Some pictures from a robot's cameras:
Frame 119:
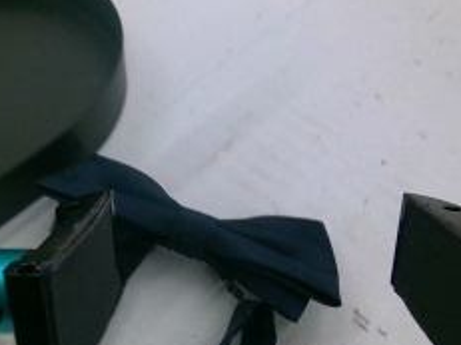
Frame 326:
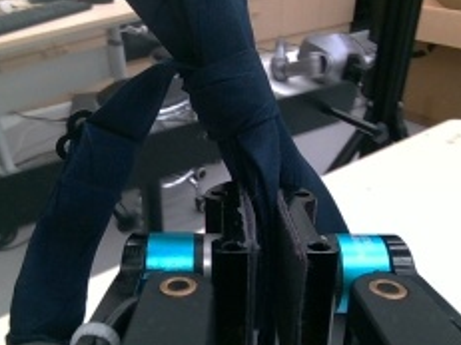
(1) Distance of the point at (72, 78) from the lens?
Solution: 1784 mm
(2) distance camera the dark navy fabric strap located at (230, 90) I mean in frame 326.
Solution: 88 mm
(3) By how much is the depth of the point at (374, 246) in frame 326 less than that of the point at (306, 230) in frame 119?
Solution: 101 mm
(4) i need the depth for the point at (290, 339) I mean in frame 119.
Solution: 175 mm
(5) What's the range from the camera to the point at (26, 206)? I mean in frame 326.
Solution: 166 mm
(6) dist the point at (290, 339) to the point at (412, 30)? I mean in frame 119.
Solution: 216 mm
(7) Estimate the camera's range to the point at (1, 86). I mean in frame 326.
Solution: 1598 mm
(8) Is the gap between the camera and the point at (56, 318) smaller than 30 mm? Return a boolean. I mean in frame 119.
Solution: false
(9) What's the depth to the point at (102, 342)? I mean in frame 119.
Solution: 166 mm
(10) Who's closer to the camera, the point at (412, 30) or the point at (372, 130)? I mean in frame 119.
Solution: the point at (372, 130)
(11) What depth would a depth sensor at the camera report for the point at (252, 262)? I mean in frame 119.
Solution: 163 mm
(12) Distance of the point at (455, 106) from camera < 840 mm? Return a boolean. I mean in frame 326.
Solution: false
